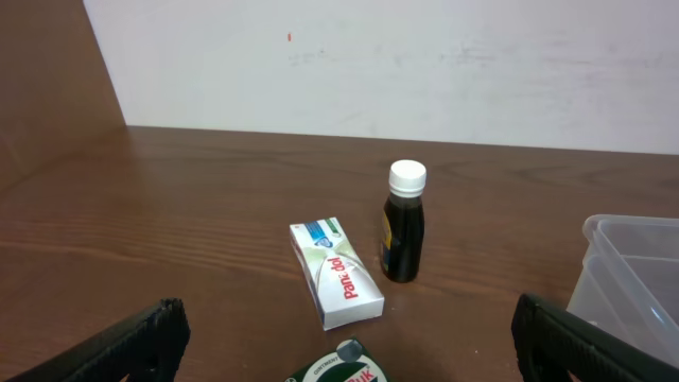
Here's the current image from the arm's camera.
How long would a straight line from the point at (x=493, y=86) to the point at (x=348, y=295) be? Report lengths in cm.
roughly 41.5 cm
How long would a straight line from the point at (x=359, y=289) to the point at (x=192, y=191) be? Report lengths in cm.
roughly 29.4 cm
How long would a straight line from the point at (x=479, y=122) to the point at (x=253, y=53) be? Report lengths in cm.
roughly 37.9 cm
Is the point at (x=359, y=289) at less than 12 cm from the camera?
no
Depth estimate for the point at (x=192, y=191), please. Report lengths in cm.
roughly 46.4 cm
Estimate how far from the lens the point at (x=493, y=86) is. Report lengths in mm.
roughly 523 mm
